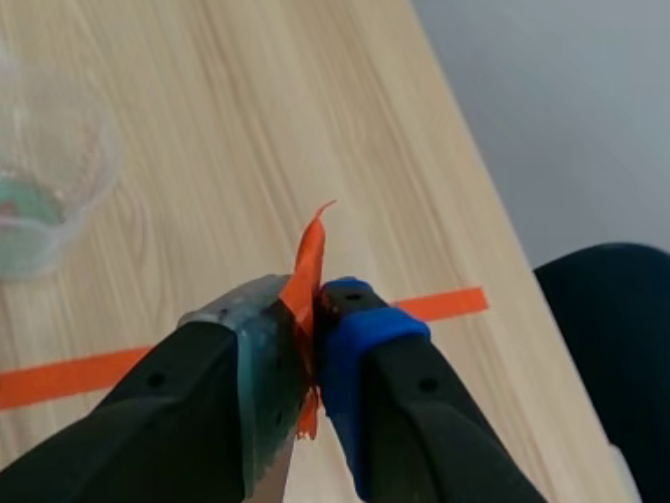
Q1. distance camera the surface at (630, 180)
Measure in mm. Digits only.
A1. 1110

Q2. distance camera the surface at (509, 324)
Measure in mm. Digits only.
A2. 542

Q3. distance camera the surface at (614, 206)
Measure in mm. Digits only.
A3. 1162

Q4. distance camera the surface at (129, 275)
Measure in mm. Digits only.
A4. 424

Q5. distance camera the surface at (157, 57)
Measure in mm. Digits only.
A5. 511

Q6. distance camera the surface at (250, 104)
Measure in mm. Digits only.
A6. 529

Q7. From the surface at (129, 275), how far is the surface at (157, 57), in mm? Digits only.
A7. 177

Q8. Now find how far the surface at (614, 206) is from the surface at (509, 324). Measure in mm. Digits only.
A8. 720

